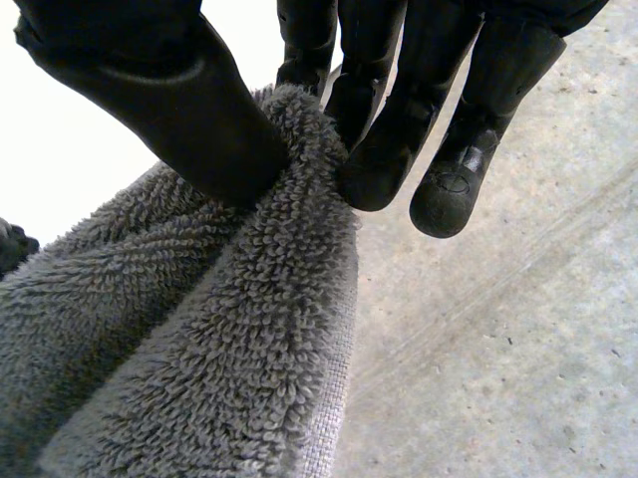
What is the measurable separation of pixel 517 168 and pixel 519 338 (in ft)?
0.890

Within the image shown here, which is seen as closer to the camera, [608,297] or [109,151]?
[608,297]

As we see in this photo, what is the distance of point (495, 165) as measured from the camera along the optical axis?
0.659 metres

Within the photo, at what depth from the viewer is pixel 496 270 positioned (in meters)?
0.607

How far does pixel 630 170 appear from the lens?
0.565 metres

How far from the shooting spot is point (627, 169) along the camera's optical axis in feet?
1.861

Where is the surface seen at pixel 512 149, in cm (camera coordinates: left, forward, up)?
(-33.0, 65.3, 14.4)

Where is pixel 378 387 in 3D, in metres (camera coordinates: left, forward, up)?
(-0.101, 0.629, -0.245)

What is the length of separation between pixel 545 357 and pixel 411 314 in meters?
0.197

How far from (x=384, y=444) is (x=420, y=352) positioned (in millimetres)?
151

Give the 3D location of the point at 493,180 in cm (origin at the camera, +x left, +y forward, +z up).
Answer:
(-29.7, 65.1, 9.2)

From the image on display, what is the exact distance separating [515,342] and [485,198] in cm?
23.2

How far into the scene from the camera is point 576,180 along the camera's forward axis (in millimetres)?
594

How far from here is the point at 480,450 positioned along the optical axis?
54.1 centimetres

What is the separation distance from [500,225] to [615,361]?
23.6 centimetres

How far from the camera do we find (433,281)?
0.644 meters

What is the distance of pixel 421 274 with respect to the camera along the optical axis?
0.657 m

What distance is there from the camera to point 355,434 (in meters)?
0.622

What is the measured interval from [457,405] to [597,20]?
67.2 centimetres
